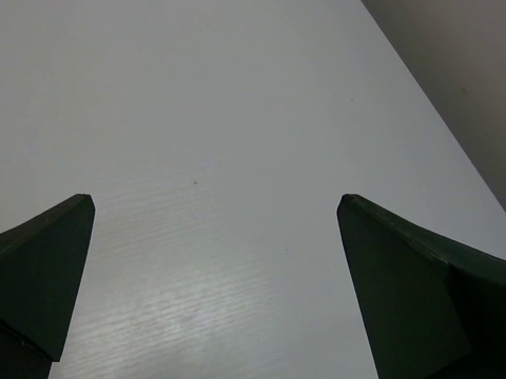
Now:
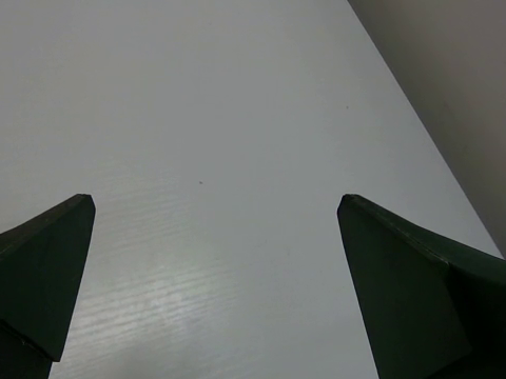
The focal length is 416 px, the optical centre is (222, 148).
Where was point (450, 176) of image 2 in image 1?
[468, 166]
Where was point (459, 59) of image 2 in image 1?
[474, 43]
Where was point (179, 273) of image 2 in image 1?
[173, 272]
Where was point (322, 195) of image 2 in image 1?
[324, 190]
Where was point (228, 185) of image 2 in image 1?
[224, 184]
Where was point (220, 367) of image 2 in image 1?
[214, 365]
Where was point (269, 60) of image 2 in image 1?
[269, 57]
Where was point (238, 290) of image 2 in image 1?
[234, 287]
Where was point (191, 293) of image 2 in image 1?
[185, 291]
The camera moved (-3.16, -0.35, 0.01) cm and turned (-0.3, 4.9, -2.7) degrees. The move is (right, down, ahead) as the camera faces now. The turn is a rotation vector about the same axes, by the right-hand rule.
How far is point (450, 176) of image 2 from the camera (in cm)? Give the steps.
In image 1: (468, 166)
Lens distortion: small
Without the rotation = (468, 166) rotated by (0.3, -4.9, 2.7) degrees = (421, 173)
Disparity in x = 421 - 450 = -29 px
Pixels from centre = 421 - 222 = 199 px
Depth = (focal length · move right - pixels from centre · move ahead) / disparity = (416 · (-3.16) - 199 · 0.01) / (-29) = (-1314.56 - 1.99) / (-29) = -1316.55 / (-29) = 45.4 cm
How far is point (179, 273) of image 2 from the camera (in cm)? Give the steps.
In image 1: (173, 272)
Lens distortion: small
Without the rotation = (173, 272) rotated by (0.3, -4.9, 2.7) degrees = (131, 268)
Disparity in x = 131 - 179 = -48 px
Pixels from centre = 131 - 222 = -91 px
Depth = (focal length · move right - pixels from centre · move ahead) / disparity = (416 · (-3.16) - (-91) · 0.01) / (-48) = (-1314.56 - (-0.91)) / (-48) = -1313.65 / (-48) = 27.4 cm
